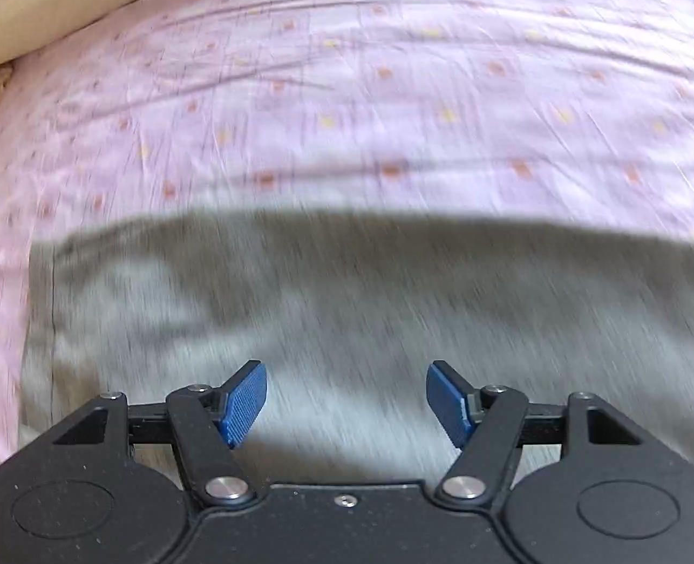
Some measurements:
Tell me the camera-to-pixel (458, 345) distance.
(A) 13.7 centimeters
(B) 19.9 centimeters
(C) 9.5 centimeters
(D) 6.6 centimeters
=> (B) 19.9 centimeters
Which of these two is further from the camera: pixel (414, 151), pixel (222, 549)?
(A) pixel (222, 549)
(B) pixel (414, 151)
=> (B) pixel (414, 151)
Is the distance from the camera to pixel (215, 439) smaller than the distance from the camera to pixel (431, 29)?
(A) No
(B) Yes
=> (B) Yes
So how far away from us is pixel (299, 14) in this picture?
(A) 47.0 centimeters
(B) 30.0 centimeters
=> (B) 30.0 centimeters
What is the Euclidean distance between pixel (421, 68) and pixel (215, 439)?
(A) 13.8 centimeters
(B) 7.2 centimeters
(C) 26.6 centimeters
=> (C) 26.6 centimeters
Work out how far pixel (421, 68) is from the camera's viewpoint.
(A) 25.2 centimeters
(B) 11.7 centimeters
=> (A) 25.2 centimeters
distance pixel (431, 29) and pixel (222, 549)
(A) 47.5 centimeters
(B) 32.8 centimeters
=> (B) 32.8 centimeters
